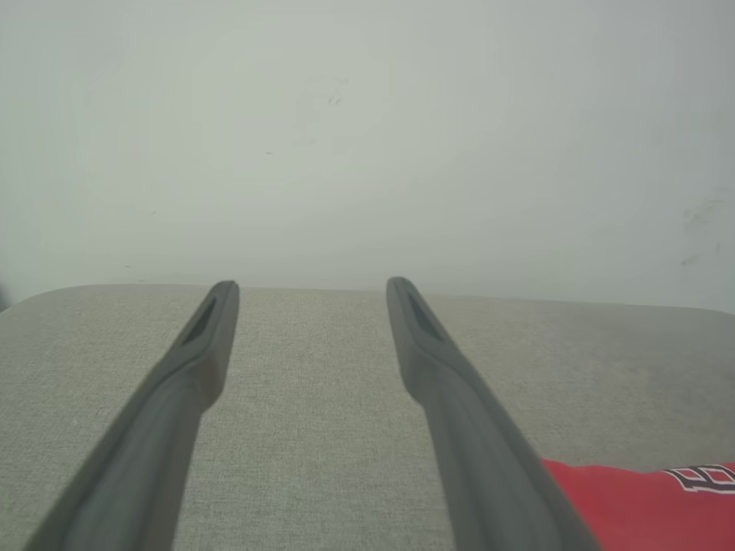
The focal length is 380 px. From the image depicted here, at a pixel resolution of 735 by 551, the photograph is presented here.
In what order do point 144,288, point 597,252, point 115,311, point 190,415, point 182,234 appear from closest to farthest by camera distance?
point 190,415 < point 115,311 < point 144,288 < point 182,234 < point 597,252

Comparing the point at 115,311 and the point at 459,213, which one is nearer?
the point at 115,311

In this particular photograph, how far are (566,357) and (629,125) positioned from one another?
504 mm

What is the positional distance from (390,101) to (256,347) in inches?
18.15

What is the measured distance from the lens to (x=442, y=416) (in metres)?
0.071

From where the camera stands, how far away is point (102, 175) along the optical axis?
61.1cm

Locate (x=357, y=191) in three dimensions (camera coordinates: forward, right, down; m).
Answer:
(0.674, -0.017, -0.151)

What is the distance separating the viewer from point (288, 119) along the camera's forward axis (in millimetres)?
609

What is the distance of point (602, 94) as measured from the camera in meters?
0.657

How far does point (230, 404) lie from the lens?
300 mm

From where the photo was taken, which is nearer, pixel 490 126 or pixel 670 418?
pixel 670 418

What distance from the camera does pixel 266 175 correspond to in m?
0.644

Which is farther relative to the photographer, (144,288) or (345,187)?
(345,187)

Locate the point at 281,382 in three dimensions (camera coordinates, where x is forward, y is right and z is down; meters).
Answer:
(0.333, -0.077, 0.095)

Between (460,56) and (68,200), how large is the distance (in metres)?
0.726

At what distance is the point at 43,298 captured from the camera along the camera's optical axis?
44.8cm

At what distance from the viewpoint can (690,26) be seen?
0.629 m

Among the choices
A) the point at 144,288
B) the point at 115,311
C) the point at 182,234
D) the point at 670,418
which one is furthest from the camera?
the point at 182,234

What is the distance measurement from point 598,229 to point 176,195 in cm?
80.2

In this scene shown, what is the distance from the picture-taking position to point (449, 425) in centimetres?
6.8

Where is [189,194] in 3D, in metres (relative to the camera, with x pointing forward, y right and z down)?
(0.644, -0.319, -0.146)

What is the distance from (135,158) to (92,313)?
32.9cm

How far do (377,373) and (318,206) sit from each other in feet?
1.304
